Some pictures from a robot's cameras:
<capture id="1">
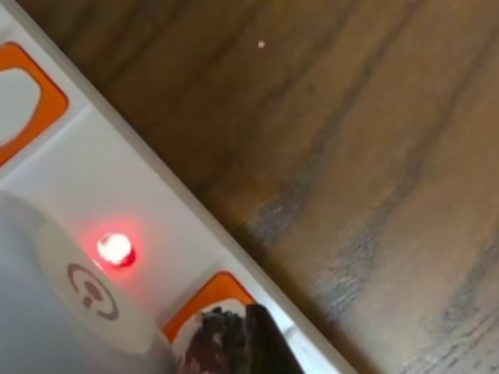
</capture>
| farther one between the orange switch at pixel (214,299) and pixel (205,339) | the orange switch at pixel (214,299) |
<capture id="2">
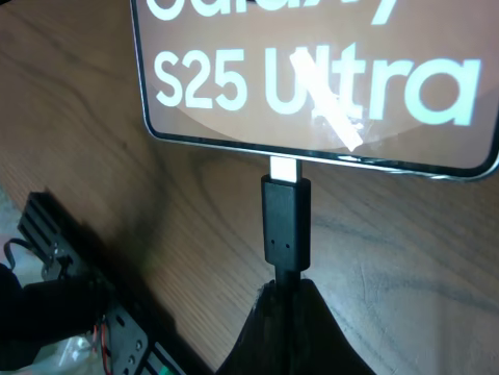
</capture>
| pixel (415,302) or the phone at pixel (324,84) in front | the phone at pixel (324,84) |
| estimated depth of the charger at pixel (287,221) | 8.2 centimeters |
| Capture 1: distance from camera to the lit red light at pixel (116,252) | 9.7 centimeters |
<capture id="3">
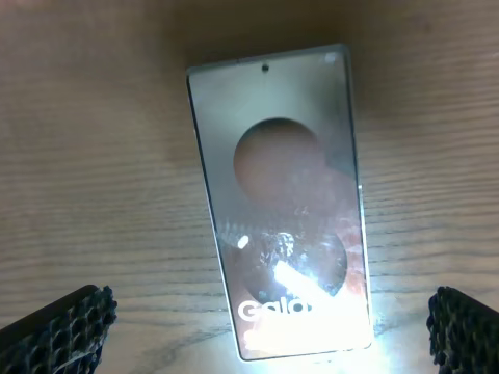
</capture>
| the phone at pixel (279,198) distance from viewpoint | 16.0 centimeters |
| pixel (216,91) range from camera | 15.3 centimeters |
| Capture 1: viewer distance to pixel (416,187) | 12.3 centimeters |
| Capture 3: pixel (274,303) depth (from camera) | 17.4 centimeters |
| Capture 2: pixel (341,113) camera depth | 6.1 centimeters |
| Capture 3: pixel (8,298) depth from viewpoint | 20.1 centimeters |
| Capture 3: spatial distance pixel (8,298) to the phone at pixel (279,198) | 16.9 centimeters |
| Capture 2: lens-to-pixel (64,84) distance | 51.8 centimeters |
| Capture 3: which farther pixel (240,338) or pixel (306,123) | pixel (240,338) |
